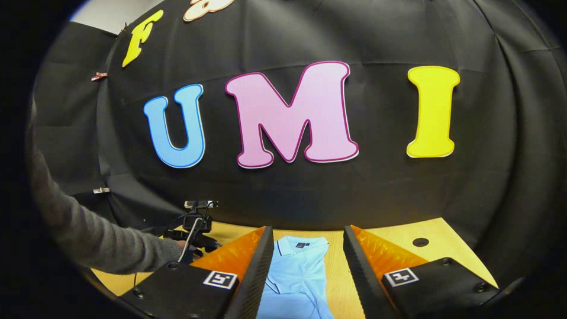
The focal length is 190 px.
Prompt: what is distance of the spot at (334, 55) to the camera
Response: 0.420 m

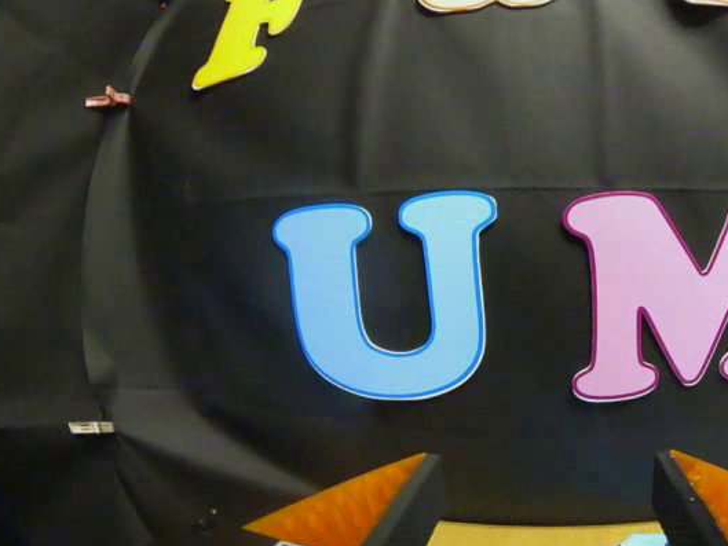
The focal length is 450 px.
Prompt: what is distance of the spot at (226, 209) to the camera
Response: 0.715 m

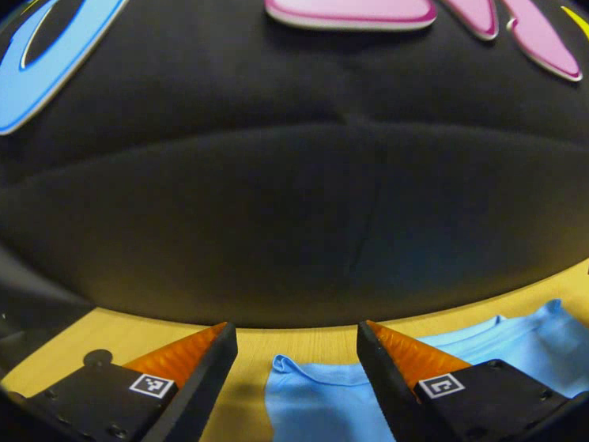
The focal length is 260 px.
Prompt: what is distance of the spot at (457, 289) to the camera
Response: 0.230 m

